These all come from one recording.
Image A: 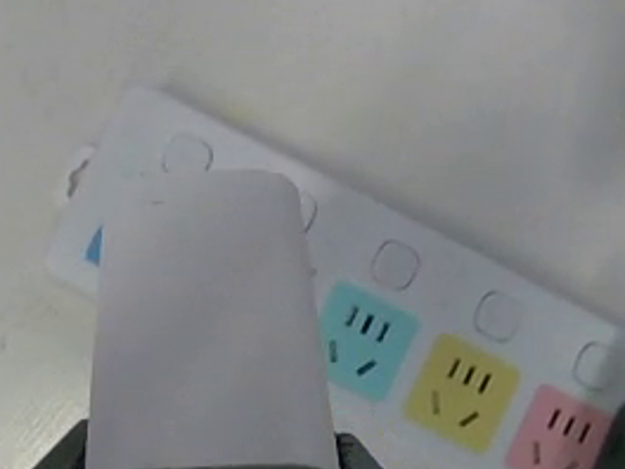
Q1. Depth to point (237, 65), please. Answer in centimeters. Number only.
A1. 37.2

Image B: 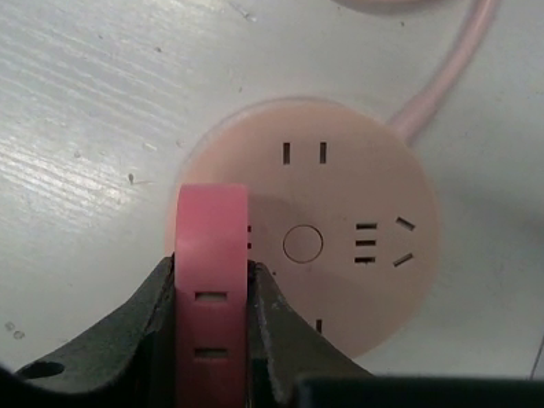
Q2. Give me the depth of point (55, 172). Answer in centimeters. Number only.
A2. 20.8

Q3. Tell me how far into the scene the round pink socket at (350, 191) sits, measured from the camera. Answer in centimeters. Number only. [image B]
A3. 19.2

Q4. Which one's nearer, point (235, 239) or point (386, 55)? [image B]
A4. point (235, 239)

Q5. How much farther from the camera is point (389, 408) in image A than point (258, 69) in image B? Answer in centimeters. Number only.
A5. 12.3

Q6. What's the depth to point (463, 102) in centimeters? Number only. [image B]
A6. 21.7

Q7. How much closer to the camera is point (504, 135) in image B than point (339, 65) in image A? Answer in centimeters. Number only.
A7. 15.5

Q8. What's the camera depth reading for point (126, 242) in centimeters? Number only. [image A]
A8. 13.5

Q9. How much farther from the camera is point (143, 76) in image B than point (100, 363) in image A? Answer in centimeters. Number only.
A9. 8.4

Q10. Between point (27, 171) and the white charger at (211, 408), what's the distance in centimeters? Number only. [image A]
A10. 26.5

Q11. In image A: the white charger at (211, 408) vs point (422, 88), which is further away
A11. point (422, 88)

